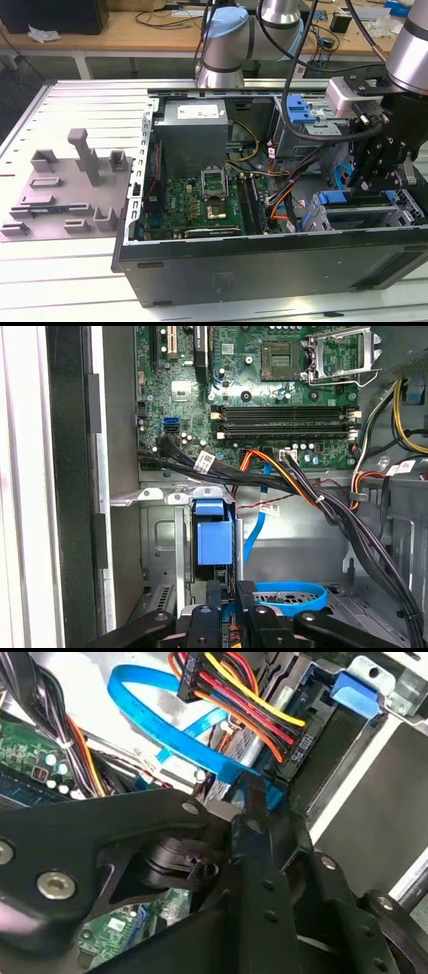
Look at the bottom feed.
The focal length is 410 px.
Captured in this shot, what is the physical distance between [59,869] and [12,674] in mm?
145

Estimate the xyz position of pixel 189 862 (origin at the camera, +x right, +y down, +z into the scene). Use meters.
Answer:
(-0.006, 0.013, 0.110)

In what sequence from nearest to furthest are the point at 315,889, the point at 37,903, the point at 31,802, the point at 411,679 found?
the point at 37,903 → the point at 315,889 → the point at 411,679 → the point at 31,802

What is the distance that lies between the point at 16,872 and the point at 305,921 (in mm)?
70

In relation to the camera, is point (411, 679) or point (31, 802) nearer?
point (411, 679)

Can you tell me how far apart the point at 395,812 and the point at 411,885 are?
0.215 feet

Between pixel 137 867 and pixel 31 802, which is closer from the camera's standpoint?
pixel 137 867

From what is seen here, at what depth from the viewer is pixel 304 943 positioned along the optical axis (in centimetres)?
8.9

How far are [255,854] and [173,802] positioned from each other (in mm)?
26

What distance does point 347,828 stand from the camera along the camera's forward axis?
10.66 inches

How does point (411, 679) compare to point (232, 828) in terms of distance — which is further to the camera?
point (411, 679)

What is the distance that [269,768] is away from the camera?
161mm

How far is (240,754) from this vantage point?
187mm

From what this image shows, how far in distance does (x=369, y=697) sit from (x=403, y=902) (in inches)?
3.31

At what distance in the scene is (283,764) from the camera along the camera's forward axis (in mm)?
149

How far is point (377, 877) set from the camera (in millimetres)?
208

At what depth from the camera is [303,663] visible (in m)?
0.159

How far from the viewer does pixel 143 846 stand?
100 mm

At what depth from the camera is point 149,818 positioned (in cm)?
9.9

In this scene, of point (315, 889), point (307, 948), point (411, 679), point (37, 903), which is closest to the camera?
point (37, 903)

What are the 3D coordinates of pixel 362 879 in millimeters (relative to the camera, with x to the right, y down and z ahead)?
(82, 37, 223)

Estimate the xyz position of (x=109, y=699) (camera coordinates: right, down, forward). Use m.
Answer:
(-0.075, -0.081, 0.303)
